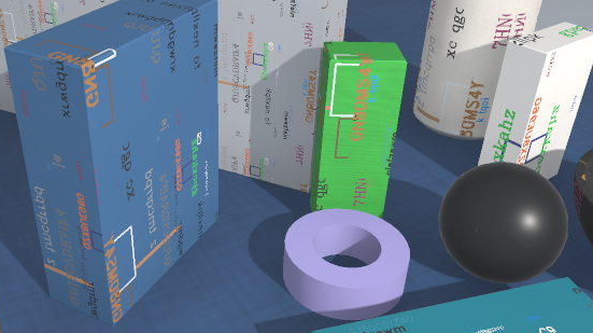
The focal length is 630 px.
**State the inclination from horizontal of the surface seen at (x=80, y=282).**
~90°.

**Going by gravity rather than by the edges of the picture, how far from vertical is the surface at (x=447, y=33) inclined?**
~0°.

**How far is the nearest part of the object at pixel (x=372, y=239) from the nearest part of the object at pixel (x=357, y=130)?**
~0.8 cm.

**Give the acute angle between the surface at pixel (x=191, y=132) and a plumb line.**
~0°.

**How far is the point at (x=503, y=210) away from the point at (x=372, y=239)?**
~6.2 cm.

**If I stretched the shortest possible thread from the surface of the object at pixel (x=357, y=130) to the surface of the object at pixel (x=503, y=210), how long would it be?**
~2.8 cm.

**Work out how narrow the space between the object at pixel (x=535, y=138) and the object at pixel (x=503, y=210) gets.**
~3.4 cm.

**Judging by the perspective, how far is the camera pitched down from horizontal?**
~32°.

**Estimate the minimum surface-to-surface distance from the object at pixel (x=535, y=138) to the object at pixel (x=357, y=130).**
~6.6 cm.

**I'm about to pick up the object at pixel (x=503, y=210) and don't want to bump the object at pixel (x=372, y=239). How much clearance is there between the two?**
~1.7 cm.

